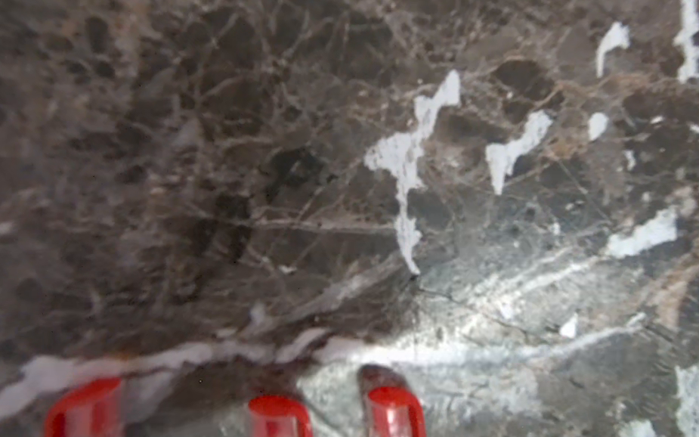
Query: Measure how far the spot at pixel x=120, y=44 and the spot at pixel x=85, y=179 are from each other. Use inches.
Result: 0.9 in
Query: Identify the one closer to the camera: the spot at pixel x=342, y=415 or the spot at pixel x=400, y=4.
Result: the spot at pixel x=400, y=4
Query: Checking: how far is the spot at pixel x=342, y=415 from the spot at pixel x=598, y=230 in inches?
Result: 3.1 in
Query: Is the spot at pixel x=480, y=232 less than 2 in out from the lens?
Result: no
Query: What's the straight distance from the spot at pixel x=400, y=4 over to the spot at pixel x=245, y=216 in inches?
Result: 2.0 in
